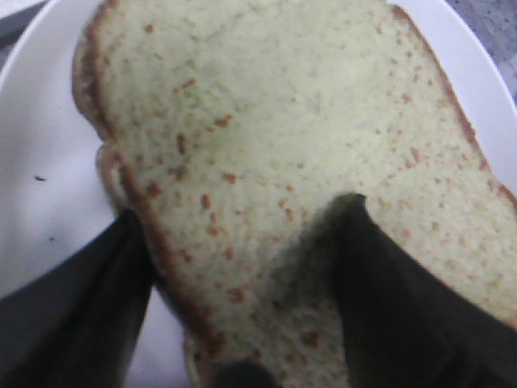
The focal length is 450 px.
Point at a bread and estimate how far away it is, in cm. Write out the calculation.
Pixel: (252, 85)
Edge pixels: (146, 228), (450, 89)
Size in the image = √((450 − 146)² + (228 − 89)²) = 334 px
Real size ≈ 9.7 cm
Distance from the camera = focal length × real size ÷ size in the image = 450 × 9.7 ÷ 334 = 13.1 cm
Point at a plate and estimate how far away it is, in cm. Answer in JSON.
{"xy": [40, 205], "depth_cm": 13.2}
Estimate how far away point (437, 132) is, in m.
0.134
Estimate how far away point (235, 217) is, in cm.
11.4
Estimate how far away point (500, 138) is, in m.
0.169
